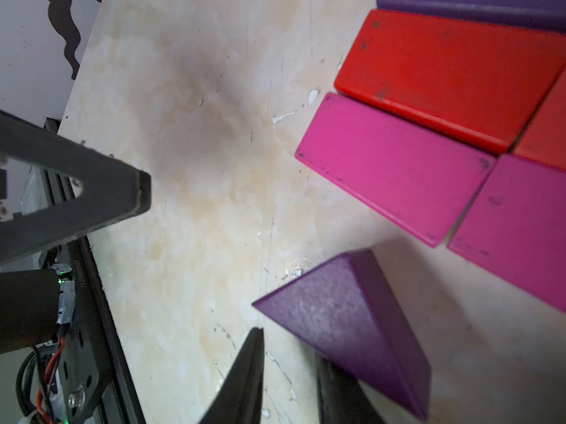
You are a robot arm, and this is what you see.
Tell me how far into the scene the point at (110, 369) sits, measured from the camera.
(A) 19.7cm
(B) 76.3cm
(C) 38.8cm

(A) 19.7cm

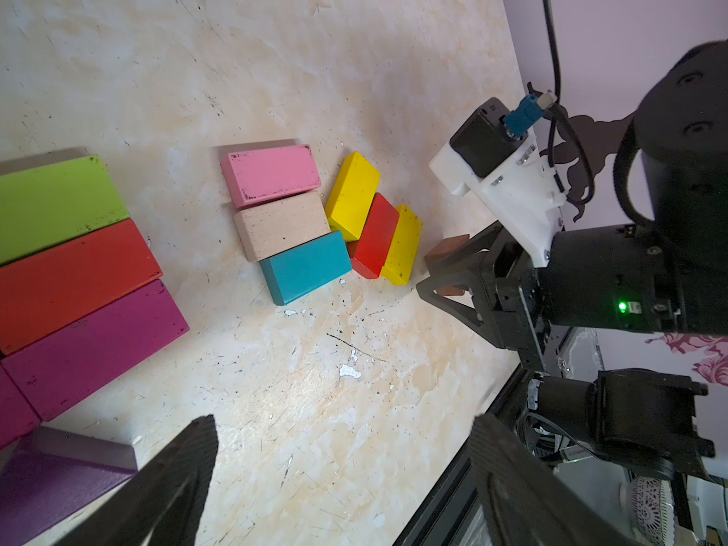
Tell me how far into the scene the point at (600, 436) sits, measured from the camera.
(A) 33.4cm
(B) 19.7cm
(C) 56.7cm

(A) 33.4cm

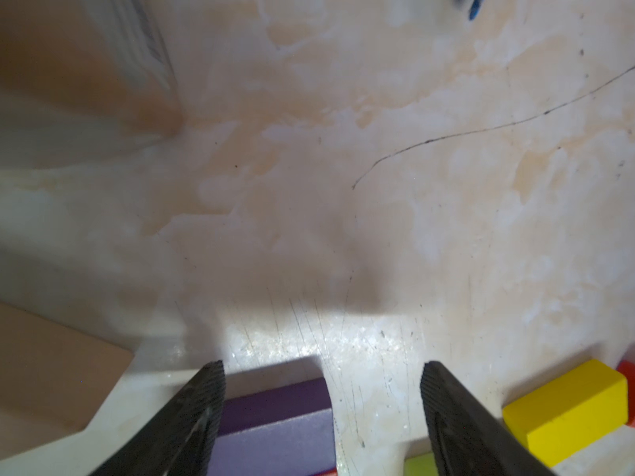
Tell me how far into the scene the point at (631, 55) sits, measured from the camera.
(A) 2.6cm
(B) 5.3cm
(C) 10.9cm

(C) 10.9cm

